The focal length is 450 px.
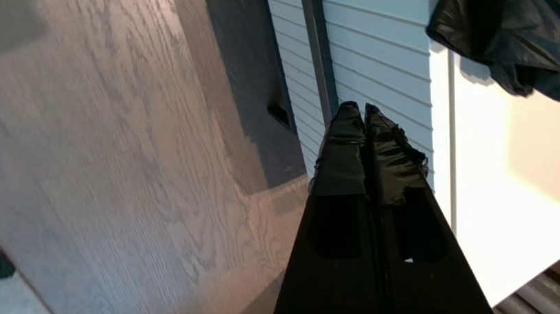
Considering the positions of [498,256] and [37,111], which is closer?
[498,256]

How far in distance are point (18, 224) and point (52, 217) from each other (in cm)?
4.1

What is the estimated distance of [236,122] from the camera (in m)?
0.736

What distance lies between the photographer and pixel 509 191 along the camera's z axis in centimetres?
42.2

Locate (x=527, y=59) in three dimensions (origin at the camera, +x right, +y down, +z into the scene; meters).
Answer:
(0.158, -0.062, 0.268)

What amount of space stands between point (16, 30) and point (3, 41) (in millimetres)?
20

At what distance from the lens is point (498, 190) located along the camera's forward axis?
16.28 inches

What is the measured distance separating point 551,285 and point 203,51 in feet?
2.338

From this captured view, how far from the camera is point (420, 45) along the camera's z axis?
1.049 ft

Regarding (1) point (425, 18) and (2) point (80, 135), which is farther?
(2) point (80, 135)

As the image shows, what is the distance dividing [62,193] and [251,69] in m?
0.329

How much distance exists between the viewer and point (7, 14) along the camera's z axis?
1.809 ft

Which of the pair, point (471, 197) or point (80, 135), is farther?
point (80, 135)

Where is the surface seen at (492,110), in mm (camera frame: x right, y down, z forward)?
(181, -40, 363)

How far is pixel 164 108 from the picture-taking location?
0.678 meters

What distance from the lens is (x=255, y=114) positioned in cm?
74.5

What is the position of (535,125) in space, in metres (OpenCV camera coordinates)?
(0.242, -0.030, 0.398)

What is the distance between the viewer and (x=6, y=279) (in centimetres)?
67.7

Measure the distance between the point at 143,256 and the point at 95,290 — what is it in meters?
0.088

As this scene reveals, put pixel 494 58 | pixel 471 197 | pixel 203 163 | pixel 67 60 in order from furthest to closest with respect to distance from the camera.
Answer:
pixel 203 163 → pixel 67 60 → pixel 471 197 → pixel 494 58

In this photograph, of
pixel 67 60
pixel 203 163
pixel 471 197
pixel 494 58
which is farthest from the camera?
pixel 203 163

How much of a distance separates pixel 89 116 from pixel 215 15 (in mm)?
226

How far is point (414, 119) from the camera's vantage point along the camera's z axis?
363 millimetres
